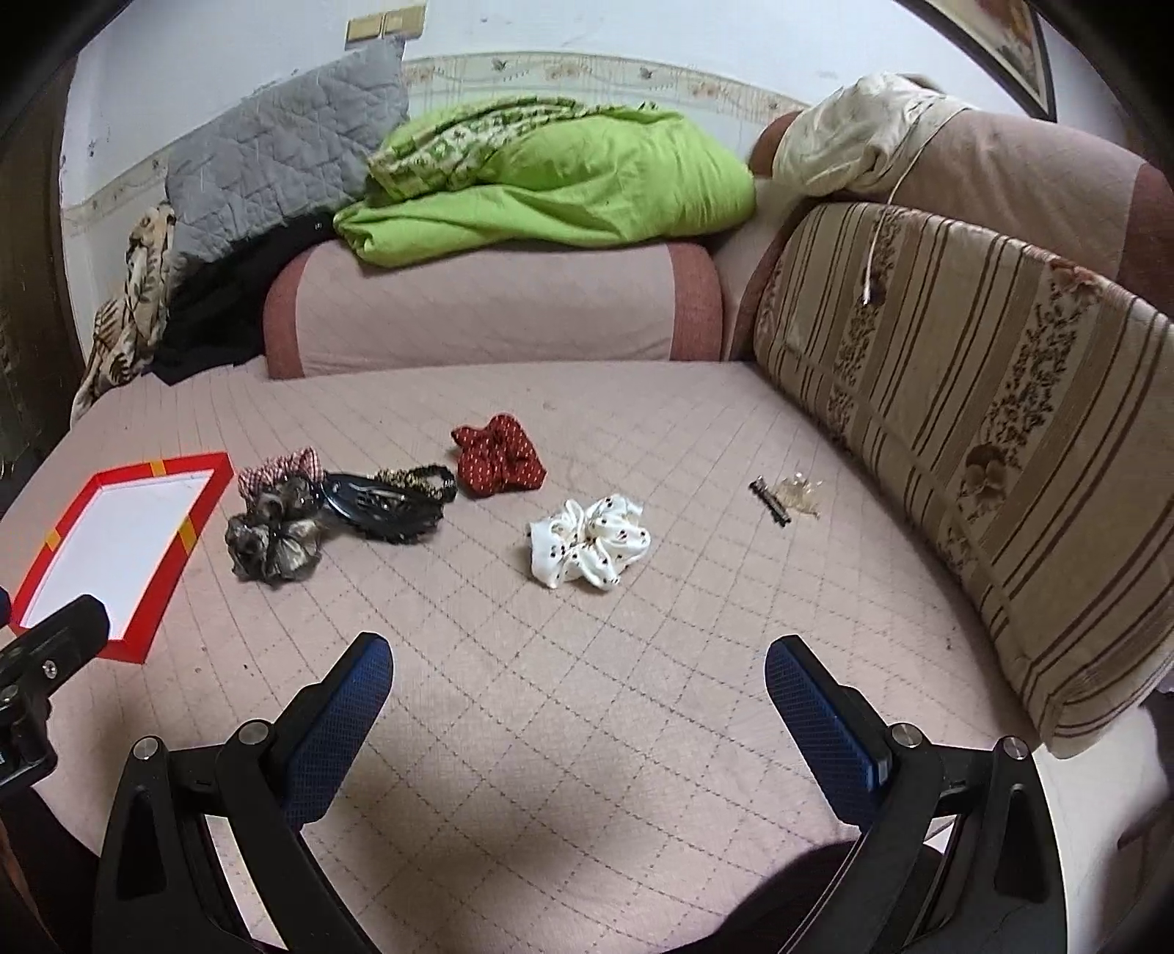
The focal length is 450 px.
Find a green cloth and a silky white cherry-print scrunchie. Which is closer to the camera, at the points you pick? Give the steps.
Green cloth: at (462, 177), depth ≈ 55.9 cm
Silky white cherry-print scrunchie: at (596, 541), depth ≈ 31.9 cm
Comparison: 31.9 < 55.9
Closer: silky white cherry-print scrunchie
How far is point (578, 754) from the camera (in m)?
0.228
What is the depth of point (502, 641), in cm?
28.8
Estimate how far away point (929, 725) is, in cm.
21.9
